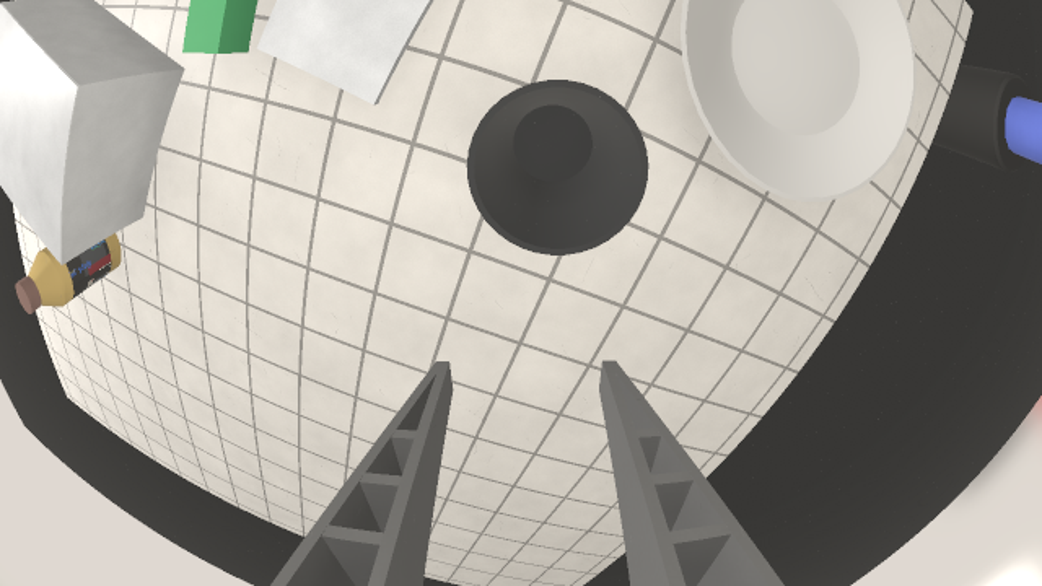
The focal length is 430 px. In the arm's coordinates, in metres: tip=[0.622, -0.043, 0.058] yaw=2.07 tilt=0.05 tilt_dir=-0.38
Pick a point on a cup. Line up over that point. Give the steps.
Cup: at (557, 166)
Spot straight below the gripper: (532, 249)
Gap right in the picture ≈ 0.013 m
Gap up in the picture ≈ 0.020 m
Picture right, in the arm's axes = (cos(yaw), sin(yaw)) = (cos(2.07), sin(2.07)) = (-0.479, 0.878)
Picture up, in the arm's axes = (-sin(yaw), cos(yaw)) = (-0.878, -0.479)
Move = gap right × picture right + gap up × picture up = 0.013 × (-0.479, 0.878) + 0.020 × (-0.878, -0.479) = (-0.024, 0.002) m
New position = tip + move = (0.622, -0.043) + (-0.024, 0.002) = (0.598, -0.041) m
Length of the move = √((-0.024)² + 0.002²) = 0.024 m
Lined up before the move (within 0.02 m)? 0.024 ≥ 0.02, so no
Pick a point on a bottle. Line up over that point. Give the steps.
Bottle: at (69, 275)
Spot straight below the gripper: (532, 249)
Gap right in the picture ≈ -0.390 m
Gap up in the picture ≈ -0.015 m
Picture right, in the arm's axes = (cos(yaw), sin(yaw)) = (cos(2.07), sin(2.07)) = (-0.479, 0.878)
Picture up, in the arm's axes = (-sin(yaw), cos(yaw)) = (-0.878, -0.479)
Move = gap right × picture right + gap up × picture up = -0.390 × (-0.479, 0.878) + (-0.015) × (-0.878, -0.479) = (0.200, -0.335) m
New position = tip + move = (0.622, -0.043) + (0.200, -0.335) = (0.822, -0.378) m
Length of the move = √(0.200² + (-0.335)²) = 0.390 m
Lined up before the move (within 0.02 m)? 0.390 ≥ 0.02, so no
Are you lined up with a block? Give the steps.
Block: at (218, 26)
Spot straight below the gripper: (532, 249)
Gap right in the picture ≈ -0.182 m
Gap up in the picture ≈ 0.126 m
Picture right, in the arm's axes = (cos(yaw), sin(yaw)) = (cos(2.07), sin(2.07)) = (-0.479, 0.878)
Picture up, in the arm's axes = (-sin(yaw), cos(yaw)) = (-0.878, -0.479)
Move = gap right × picture right + gap up × picture up = -0.182 × (-0.479, 0.878) + 0.126 × (-0.878, -0.479) = (-0.023, -0.220) m
New position = tip + move = (0.622, -0.043) + (-0.023, -0.220) = (0.599, -0.263) m
Length of the move = √((-0.023)² + (-0.220)²) = 0.221 m
Lined up (within 0.02 m)? 0.221 ≥ 0.02, so no
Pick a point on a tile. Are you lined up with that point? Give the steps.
Tile: at (344, 39)
Spot straight below the gripper: (532, 249)
Gap right in the picture ≈ -0.108 m
Gap up in the picture ≈ 0.102 m
Picture right, in the arm's axes = (cos(yaw), sin(yaw)) = (cos(2.07), sin(2.07)) = (-0.479, 0.878)
Picture up, in the arm's axes = (-sin(yaw), cos(yaw)) = (-0.878, -0.479)
Move = gap right × picture right + gap up × picture up = -0.108 × (-0.479, 0.878) + 0.102 × (-0.878, -0.479) = (-0.038, -0.144) m
New position = tip + move = (0.622, -0.043) + (-0.038, -0.144) = (0.584, -0.187) m
Length of the move = √((-0.038)² + (-0.144)²) = 0.149 m
Lined up (within 0.02 m)? 0.149 ≥ 0.02, so no
